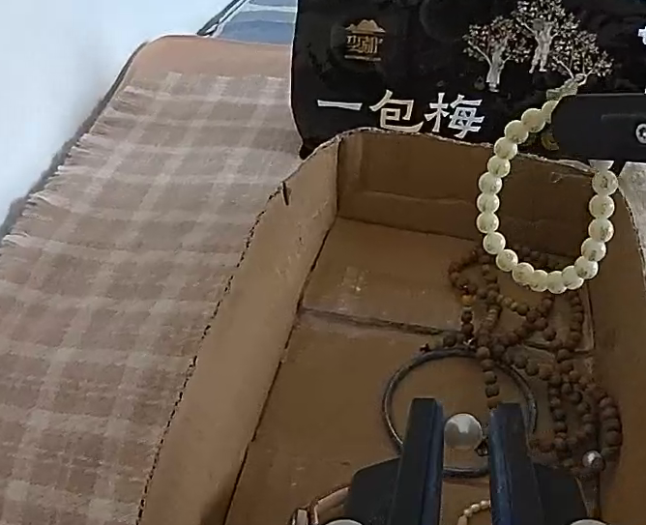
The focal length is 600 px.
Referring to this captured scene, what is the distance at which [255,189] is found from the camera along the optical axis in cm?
39.0

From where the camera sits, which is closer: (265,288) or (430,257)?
(265,288)

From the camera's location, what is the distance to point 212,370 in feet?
0.72

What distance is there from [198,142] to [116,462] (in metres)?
0.26

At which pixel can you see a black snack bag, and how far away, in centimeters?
[467, 60], 35.7 centimeters

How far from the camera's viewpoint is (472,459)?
0.784 ft

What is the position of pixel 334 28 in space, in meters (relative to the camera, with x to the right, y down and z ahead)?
(0.002, -0.148, 0.360)

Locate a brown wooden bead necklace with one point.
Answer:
(554,355)

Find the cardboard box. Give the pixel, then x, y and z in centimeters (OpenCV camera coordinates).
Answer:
(226, 432), at (-4.0, 6.6, 22.8)

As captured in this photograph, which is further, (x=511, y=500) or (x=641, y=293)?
(x=641, y=293)

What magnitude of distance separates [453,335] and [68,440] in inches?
7.67

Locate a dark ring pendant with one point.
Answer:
(458, 403)

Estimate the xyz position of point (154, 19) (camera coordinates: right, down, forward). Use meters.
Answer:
(-0.185, -0.246, 0.569)

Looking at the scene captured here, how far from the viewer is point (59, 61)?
419mm

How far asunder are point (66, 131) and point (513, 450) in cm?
45.0

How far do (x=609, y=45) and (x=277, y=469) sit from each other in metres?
0.31

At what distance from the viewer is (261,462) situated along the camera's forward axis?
243mm

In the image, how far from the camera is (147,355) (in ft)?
0.95

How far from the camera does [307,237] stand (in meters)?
0.32

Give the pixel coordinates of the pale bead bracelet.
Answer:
[535,210]

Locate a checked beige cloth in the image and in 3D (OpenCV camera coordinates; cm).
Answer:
[4, 335], at (-18.1, 3.9, 29.9)

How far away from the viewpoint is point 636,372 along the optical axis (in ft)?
0.72

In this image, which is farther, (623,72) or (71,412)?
(623,72)
